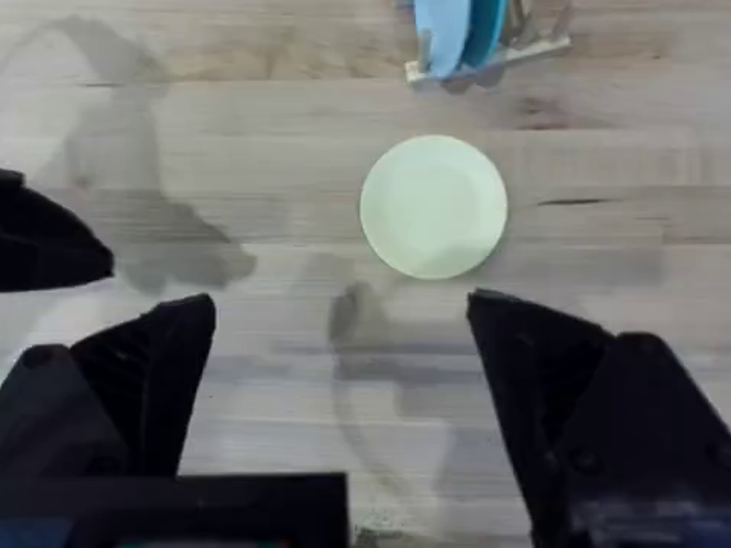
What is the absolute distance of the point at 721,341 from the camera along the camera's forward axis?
0.438m

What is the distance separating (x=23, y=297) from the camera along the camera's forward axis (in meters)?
0.463

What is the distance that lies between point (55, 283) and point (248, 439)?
24.7 cm

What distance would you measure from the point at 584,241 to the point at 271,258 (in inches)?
9.76

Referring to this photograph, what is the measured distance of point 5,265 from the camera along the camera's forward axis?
222mm

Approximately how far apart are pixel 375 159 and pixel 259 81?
11.8 centimetres

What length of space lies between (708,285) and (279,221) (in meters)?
0.337

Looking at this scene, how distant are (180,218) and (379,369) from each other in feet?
0.679

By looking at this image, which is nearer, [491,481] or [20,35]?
[491,481]

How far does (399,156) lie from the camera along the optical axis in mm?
446

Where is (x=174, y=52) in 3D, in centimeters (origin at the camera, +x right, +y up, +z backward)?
(-16.3, 18.9, -46.3)

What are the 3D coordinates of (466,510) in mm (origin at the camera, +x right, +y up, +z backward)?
(79, -185, -442)

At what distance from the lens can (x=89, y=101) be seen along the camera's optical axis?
0.465m

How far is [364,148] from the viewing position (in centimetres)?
45.4

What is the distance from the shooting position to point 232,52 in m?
0.461

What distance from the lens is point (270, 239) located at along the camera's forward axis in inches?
17.91

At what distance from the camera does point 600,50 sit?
0.448 metres

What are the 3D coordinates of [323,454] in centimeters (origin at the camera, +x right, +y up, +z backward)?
(-3.4, -14.5, -44.8)

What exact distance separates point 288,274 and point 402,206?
0.108 meters
